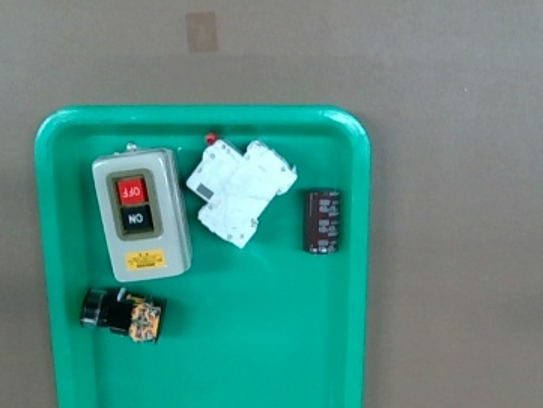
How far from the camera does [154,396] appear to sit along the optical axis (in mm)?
522

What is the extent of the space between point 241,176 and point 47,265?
0.177 meters

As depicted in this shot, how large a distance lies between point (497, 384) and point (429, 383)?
0.062 meters

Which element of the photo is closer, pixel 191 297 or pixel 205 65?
pixel 205 65

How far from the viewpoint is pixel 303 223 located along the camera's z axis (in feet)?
1.614

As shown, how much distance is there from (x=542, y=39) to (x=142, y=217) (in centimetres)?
34.2

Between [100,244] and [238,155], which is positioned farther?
[100,244]

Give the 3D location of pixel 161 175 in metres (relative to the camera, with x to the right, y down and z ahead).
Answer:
(-0.082, -0.021, 0.439)

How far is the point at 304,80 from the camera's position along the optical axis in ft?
1.561

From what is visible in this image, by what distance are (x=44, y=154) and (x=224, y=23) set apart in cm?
17.4

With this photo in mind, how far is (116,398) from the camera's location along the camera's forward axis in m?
0.523

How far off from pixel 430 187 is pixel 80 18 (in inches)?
12.30

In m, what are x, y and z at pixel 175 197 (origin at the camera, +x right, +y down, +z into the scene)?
(-0.073, -0.004, 0.446)

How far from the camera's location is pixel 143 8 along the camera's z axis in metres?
0.469

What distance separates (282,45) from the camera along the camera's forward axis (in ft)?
1.548

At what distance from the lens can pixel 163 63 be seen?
0.475m

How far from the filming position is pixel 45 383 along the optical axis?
52.3 centimetres

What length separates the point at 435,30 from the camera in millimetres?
468

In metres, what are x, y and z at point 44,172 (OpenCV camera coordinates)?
(-0.179, -0.024, 0.462)

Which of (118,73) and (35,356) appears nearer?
(118,73)
